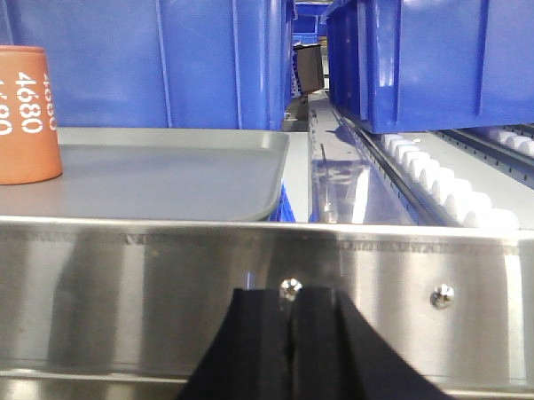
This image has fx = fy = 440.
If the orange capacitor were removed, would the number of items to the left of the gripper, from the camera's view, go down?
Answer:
yes
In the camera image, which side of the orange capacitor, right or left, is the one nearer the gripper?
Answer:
right
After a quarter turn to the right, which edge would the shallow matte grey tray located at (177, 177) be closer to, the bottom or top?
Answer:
top
